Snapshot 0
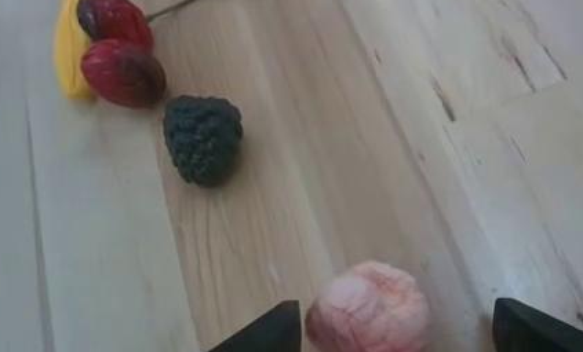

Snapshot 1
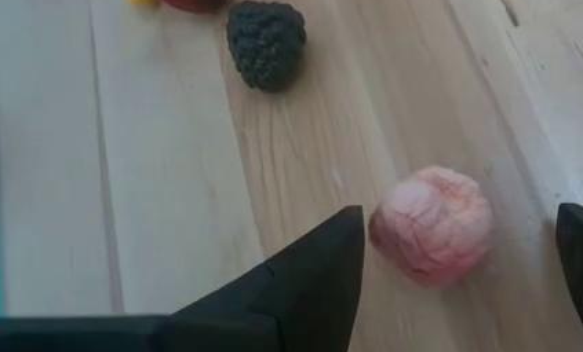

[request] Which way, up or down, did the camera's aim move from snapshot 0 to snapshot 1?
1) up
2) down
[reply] 2
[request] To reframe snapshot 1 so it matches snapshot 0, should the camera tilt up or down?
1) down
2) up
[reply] 2
